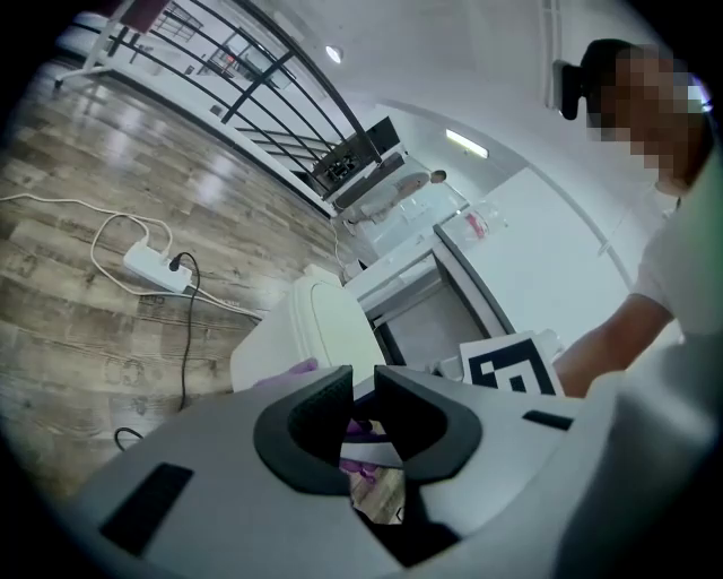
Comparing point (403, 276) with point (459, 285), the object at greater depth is point (403, 276).
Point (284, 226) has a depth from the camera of 115.4 cm.
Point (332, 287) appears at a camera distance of 38.4 cm.
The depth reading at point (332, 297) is 35.7 cm.
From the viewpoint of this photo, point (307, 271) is 37.7 cm away.
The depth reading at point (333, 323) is 30.4 cm.
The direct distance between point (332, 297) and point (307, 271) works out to 8.5 cm.
